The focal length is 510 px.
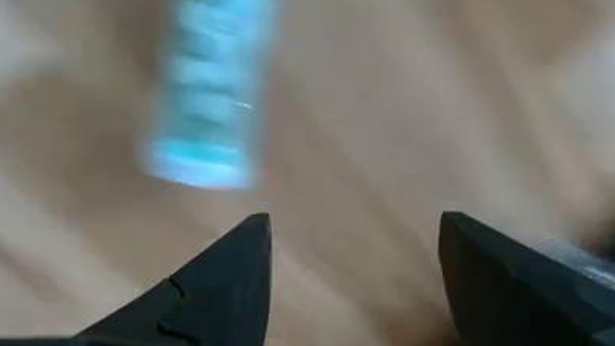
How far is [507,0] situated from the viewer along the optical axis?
0.182 meters

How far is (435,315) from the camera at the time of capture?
8.82 inches

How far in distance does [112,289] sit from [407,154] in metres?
0.114

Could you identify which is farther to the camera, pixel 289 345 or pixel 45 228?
pixel 289 345

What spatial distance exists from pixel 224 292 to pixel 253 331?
19 millimetres

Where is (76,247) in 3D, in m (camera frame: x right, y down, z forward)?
(-0.073, 0.024, 0.162)

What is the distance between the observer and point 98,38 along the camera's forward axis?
143mm

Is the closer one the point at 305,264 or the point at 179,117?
the point at 179,117

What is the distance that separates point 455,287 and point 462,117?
0.110 m

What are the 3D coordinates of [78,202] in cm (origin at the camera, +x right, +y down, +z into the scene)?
(-7.1, 0.9, 15.7)

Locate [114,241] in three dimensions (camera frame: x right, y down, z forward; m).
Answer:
(-0.063, 0.022, 0.165)

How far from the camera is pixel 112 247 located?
0.166 meters

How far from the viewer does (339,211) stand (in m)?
0.189

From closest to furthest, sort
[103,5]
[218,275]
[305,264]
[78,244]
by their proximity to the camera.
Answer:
1. [218,275]
2. [103,5]
3. [78,244]
4. [305,264]

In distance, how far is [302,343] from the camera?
0.670ft

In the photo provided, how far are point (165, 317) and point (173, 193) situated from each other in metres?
0.106

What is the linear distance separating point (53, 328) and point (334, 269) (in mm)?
99

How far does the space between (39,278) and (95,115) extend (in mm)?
56

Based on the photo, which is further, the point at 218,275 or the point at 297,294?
the point at 297,294

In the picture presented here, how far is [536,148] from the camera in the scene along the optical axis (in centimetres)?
21.1

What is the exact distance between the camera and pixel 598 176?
0.229 metres

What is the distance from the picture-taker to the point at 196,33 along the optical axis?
0.150m

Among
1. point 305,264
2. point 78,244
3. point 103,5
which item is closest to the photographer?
point 103,5
